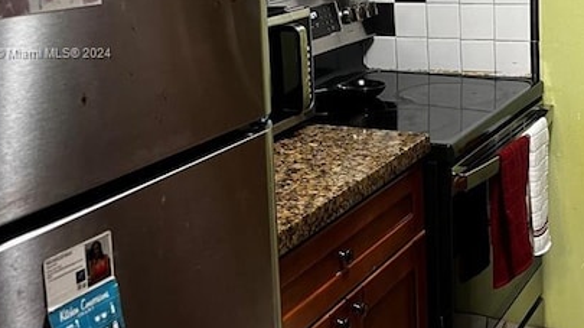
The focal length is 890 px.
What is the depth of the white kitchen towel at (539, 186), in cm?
254.7
